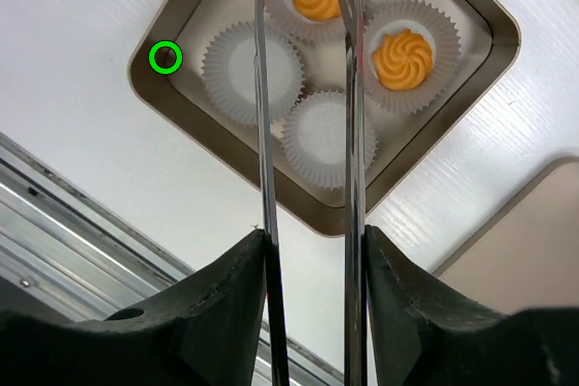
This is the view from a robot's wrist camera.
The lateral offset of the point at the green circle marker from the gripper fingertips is 4.6 in to the left.
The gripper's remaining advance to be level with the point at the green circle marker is 7.3 in.
